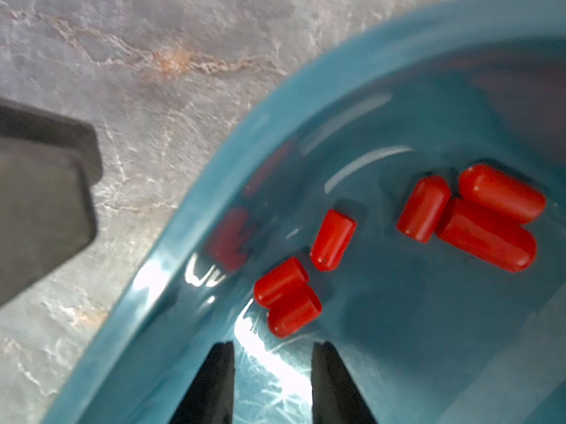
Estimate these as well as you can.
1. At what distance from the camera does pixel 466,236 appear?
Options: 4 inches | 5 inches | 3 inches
4 inches
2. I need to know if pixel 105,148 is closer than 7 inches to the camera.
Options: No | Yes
Yes
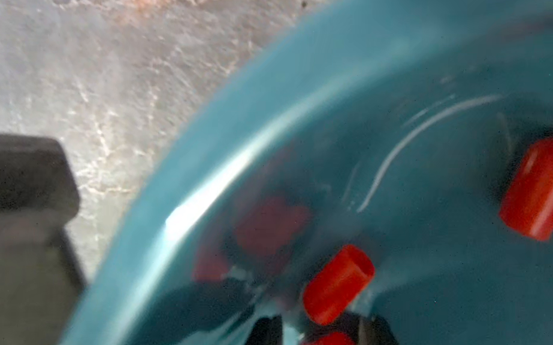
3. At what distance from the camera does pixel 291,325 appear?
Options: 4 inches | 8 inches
4 inches
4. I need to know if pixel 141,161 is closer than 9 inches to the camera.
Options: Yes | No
Yes
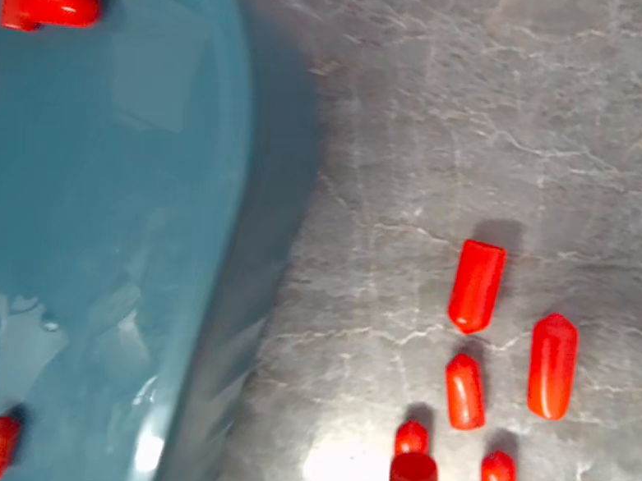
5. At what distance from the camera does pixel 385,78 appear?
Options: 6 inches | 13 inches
6 inches
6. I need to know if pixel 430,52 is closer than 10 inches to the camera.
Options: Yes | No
Yes
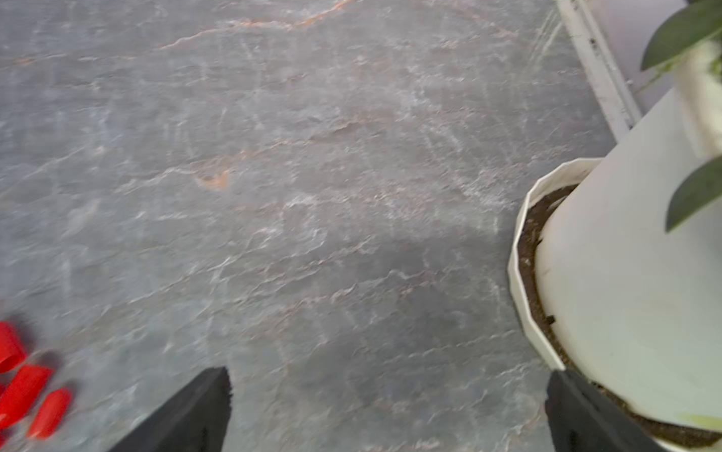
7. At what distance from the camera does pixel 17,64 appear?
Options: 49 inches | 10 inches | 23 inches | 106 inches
10 inches
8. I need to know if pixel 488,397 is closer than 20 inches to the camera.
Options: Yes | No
Yes
